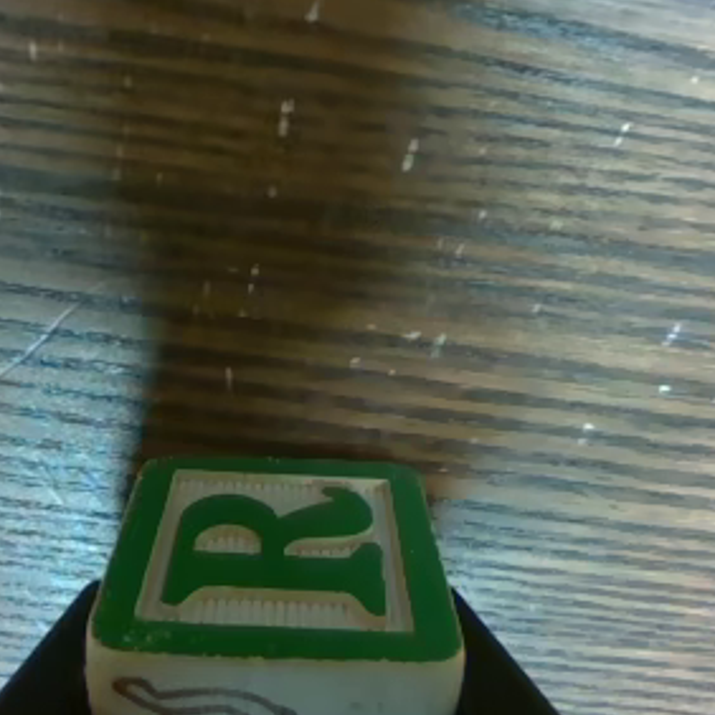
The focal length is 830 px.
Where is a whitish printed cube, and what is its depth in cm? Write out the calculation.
Location: (272, 647)
Opposite edges: (92, 621), (457, 621)
Apparent size = 457 − 92 = 365 px
Actual size ≈ 3.2 cm
Depth = focal length × actual size ÷ apparent size = 830 × 3.2 ÷ 365 = 7.3 cm
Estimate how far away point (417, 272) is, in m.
0.087
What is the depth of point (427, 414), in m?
0.095
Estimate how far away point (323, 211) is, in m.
0.085
